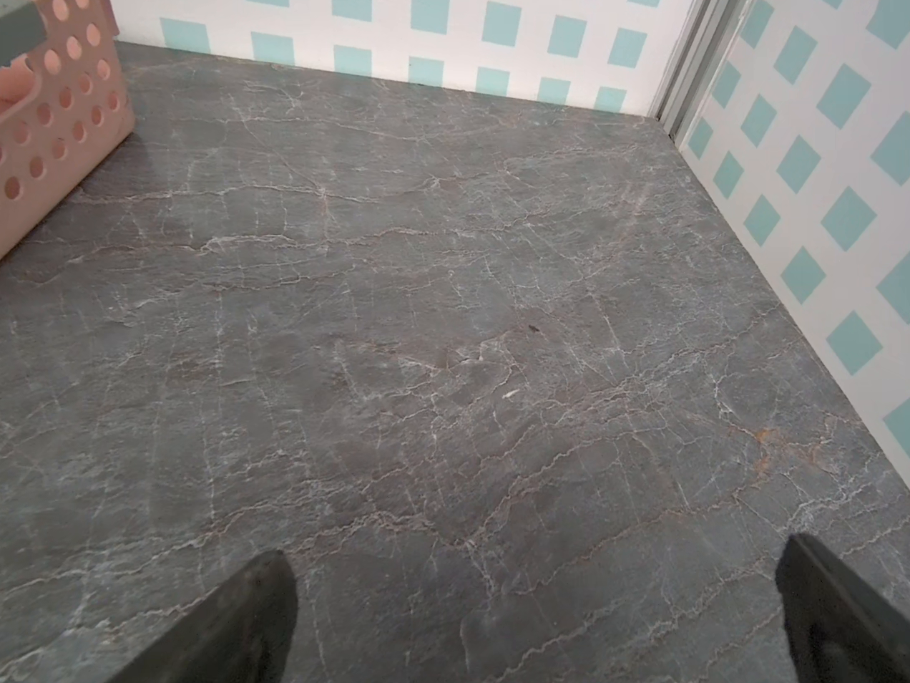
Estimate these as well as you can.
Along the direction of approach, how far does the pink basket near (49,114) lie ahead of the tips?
6.3 in
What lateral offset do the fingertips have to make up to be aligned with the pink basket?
8.3 in to the left
